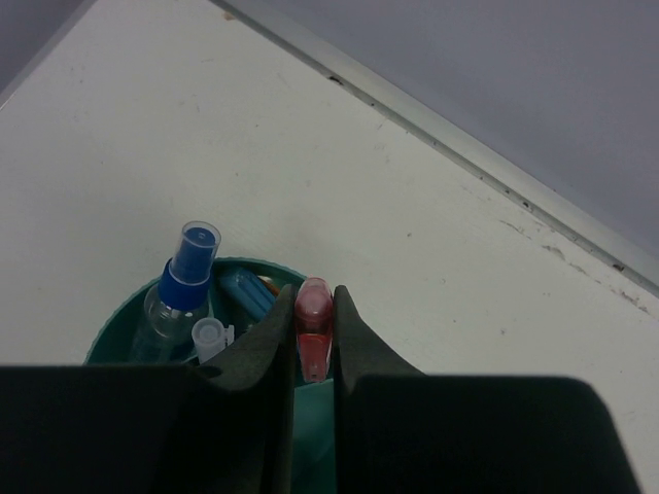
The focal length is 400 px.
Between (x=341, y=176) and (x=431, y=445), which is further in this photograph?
(x=341, y=176)

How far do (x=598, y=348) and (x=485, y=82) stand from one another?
0.23 metres

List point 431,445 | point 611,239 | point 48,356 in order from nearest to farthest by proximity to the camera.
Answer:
point 431,445 < point 48,356 < point 611,239

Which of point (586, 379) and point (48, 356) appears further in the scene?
point (586, 379)

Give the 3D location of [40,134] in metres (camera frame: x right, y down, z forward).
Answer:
(-0.223, -0.088, 0.300)

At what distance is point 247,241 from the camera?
0.30 metres

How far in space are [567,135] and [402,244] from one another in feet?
0.47

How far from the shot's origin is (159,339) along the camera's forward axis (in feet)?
0.63

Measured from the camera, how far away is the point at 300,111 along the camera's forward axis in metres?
0.32

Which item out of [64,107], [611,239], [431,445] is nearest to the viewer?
[431,445]

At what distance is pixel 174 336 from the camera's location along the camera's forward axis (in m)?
0.19

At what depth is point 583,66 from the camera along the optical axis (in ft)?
0.78

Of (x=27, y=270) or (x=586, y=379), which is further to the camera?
(x=586, y=379)

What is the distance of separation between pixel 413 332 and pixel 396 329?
0.01 metres

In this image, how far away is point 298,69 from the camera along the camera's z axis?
1.078 feet

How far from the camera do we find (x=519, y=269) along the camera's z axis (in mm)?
323

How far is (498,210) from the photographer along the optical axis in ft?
1.08

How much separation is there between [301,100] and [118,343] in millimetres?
224

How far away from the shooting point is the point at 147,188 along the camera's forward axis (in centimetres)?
30.2

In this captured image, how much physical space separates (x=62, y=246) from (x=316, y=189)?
0.19 metres

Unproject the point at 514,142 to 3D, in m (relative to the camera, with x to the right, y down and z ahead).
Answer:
(0.147, -0.089, 0.329)

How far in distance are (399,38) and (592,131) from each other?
0.509 feet

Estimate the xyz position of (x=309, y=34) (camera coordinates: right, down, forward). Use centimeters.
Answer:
(-2.3, -18.9, 34.9)
